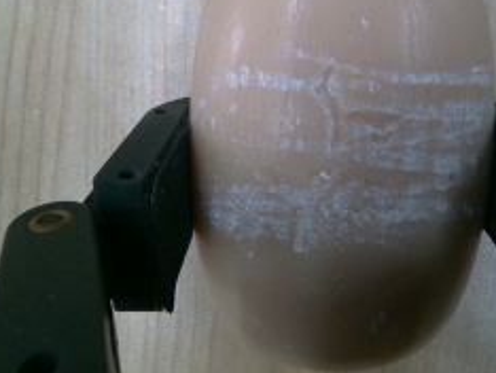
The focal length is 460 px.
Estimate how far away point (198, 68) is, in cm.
8.4
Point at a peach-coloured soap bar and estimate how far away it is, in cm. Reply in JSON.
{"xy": [342, 87], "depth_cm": 7.3}
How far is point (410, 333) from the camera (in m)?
0.082
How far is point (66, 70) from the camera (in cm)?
10.4
